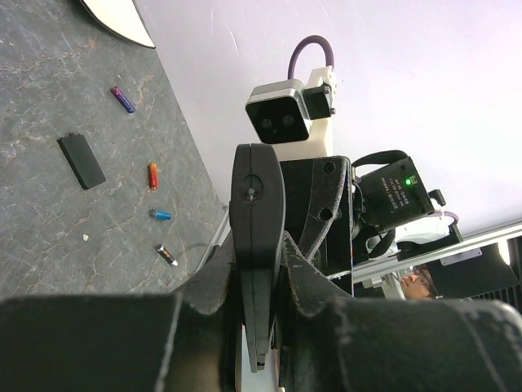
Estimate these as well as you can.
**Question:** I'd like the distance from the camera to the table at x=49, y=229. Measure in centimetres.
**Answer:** 27.2 cm

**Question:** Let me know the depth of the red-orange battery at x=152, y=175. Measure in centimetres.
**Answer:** 47.6 cm

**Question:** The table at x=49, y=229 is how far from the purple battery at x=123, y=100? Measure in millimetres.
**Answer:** 256 mm

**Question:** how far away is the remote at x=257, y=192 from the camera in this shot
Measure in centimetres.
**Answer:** 8.0 cm

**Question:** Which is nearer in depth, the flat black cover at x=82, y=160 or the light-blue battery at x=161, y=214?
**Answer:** the flat black cover

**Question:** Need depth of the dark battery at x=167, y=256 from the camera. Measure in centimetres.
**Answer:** 44.3 cm

